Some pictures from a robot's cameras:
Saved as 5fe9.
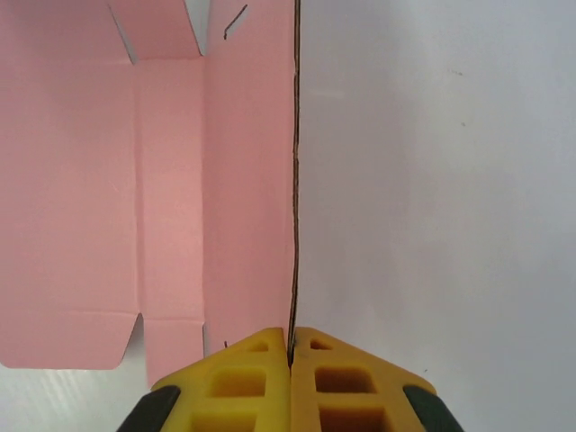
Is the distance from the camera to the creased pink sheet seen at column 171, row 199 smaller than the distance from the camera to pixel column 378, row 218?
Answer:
yes
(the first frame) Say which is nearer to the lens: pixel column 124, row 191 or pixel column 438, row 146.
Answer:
pixel column 124, row 191
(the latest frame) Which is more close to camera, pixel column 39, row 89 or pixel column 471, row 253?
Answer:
pixel column 39, row 89
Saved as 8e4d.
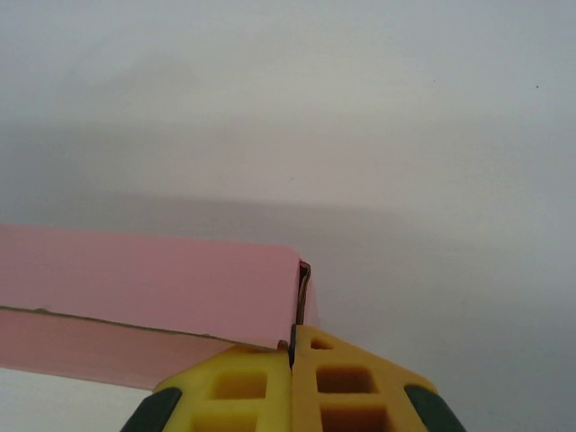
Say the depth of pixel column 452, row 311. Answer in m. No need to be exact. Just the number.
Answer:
0.19
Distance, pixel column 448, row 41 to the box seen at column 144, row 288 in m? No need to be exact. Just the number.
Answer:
0.29
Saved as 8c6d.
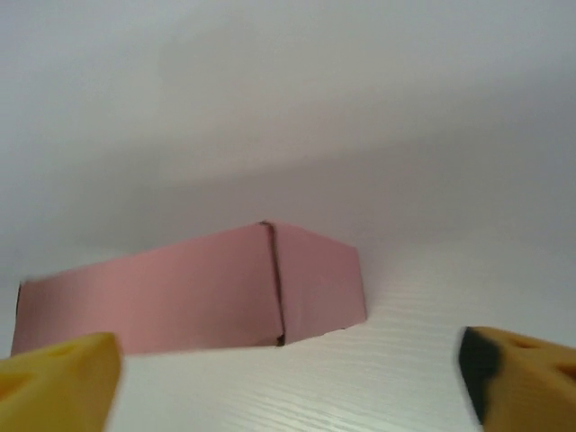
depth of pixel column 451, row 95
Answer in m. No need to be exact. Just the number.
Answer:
0.20
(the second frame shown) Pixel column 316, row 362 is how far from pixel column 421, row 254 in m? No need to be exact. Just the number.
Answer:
0.15
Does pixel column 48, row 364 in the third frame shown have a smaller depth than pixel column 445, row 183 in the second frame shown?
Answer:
yes
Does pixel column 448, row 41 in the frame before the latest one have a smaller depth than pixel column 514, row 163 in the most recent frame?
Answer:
no
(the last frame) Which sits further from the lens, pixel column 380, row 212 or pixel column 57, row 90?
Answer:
pixel column 57, row 90
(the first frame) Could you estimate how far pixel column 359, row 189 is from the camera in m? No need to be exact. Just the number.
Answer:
0.25
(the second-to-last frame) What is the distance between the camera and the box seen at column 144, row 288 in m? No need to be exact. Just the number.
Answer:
0.09
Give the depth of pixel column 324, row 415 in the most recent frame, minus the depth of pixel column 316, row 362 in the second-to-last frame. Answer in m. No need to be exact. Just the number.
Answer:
0.12
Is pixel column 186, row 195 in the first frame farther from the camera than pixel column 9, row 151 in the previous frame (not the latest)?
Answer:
no
